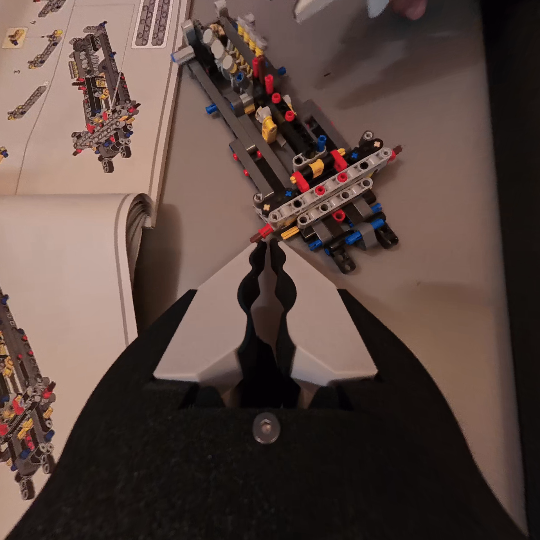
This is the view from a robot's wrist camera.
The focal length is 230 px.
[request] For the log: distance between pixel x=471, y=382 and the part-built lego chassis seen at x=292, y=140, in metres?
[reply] 0.185 metres
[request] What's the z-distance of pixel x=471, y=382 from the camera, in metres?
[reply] 0.135 metres
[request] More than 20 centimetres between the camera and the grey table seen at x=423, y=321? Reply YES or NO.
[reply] NO
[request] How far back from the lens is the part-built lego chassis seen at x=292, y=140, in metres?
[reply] 0.148 metres
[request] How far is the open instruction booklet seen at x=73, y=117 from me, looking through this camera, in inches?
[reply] 7.3 inches
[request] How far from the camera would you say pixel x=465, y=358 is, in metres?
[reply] 0.138 metres
